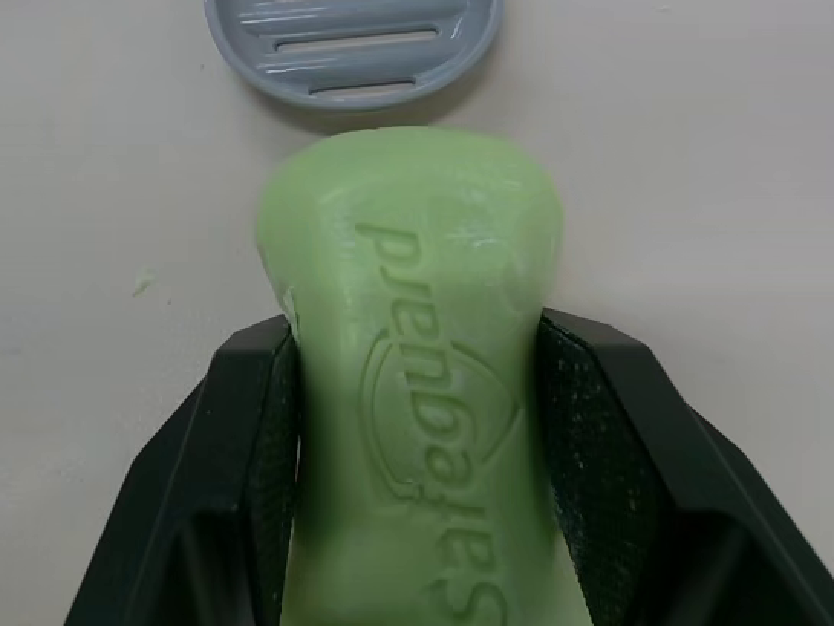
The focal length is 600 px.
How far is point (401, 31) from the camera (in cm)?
11.4
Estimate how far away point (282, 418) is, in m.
0.073
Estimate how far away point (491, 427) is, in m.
0.079
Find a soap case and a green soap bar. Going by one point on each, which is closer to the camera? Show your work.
Soap case: at (340, 14), depth ≈ 11.5 cm
Green soap bar: at (407, 241), depth ≈ 8.5 cm
Compare the depths: 8.5 < 11.5
Closer: green soap bar
